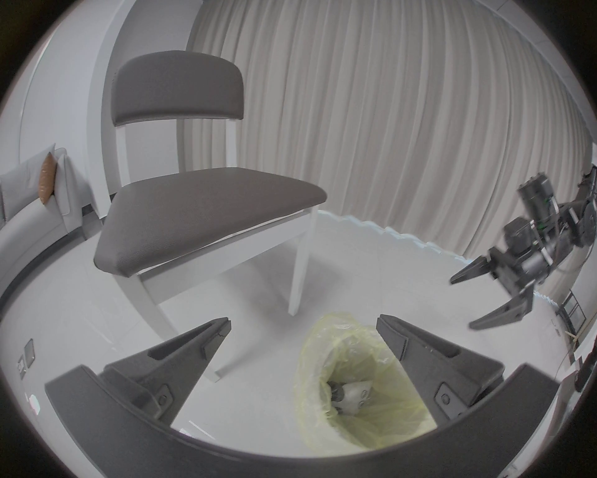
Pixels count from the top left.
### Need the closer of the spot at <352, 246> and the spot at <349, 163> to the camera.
The spot at <352, 246>

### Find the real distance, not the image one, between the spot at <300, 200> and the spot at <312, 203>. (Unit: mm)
33 mm

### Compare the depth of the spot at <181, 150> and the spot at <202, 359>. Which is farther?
The spot at <181, 150>

